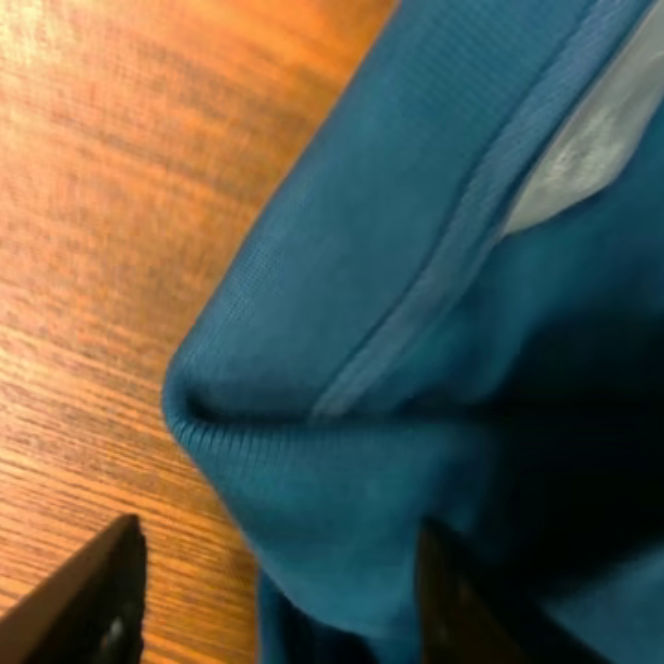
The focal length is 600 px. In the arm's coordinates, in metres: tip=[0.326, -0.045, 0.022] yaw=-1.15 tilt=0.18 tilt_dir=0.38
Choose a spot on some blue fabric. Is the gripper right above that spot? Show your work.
Blue fabric: pixel (581, 386)
Spot straight below the gripper: (279, 495)
Offset right in the image ≈ 0.060 m
Offset up in the image ≈ 0.017 m
Image right, in the arm's axes = (cos(yaw), sin(yaw)) = (cos(-1.15), sin(-1.15)) = (0.408, -0.913)
Image up, in the arm's axes = (-sin(yaw), cos(yaw)) = (0.913, 0.408)
Move = offset right × image right + offset up × image up = 0.060 × (0.408, -0.913) + 0.017 × (0.913, 0.408) = (0.040, -0.048) m
Target = tip + move = (0.326, -0.045) + (0.040, -0.048) = (0.366, -0.093) m
Distance to move = √(0.040² + (-0.048)²) = 0.062 m
Lined up (within 0.02 m)? 0.062 ≥ 0.02, so no
